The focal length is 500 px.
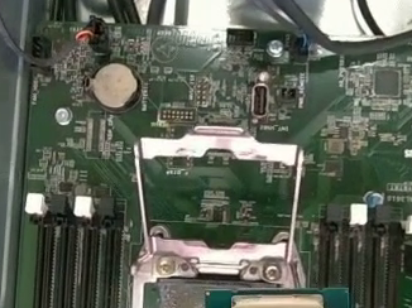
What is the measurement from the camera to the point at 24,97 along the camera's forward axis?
23.6cm

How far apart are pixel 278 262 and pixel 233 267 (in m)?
0.020

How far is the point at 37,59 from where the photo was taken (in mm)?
221

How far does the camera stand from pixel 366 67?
0.226m

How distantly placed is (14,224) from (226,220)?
0.310ft

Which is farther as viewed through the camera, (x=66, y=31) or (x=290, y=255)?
(x=66, y=31)

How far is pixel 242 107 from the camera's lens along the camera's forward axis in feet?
0.752

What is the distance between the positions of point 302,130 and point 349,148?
0.023 meters

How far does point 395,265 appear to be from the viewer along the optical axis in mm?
211

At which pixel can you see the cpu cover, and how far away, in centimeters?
[216,144], 22.7 centimeters

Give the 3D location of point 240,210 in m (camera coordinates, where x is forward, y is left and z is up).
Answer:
(0.225, -0.016, -0.025)

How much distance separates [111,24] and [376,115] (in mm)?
129

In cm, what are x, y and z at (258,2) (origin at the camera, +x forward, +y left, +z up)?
(24.6, -2.6, 7.4)

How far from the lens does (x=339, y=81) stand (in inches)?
8.91

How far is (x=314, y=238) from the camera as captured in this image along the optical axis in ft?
0.724

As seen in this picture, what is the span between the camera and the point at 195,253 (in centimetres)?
21.5
